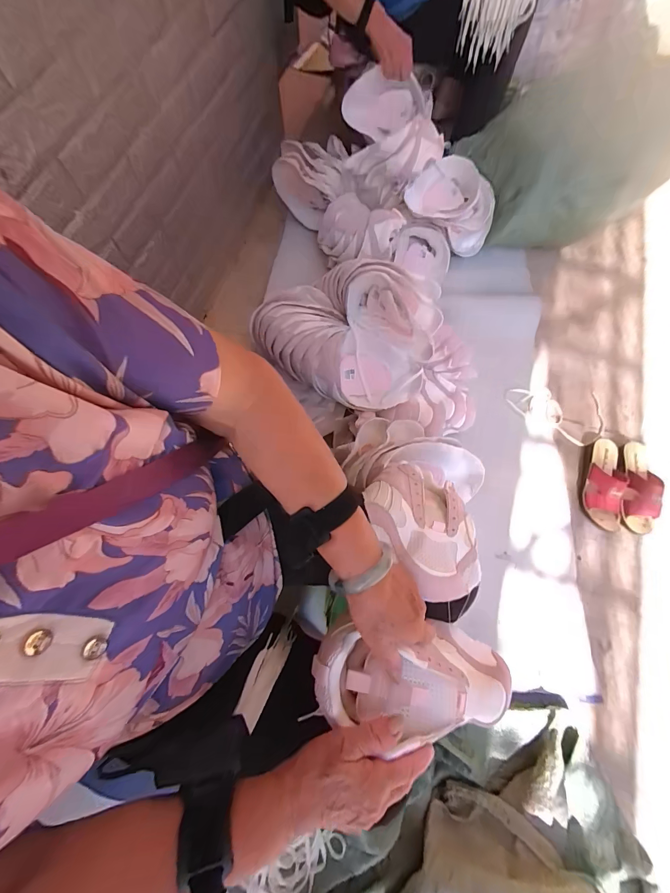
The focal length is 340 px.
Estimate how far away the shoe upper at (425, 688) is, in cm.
35.0
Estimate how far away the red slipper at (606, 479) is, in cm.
84.9
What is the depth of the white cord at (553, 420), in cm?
94.2
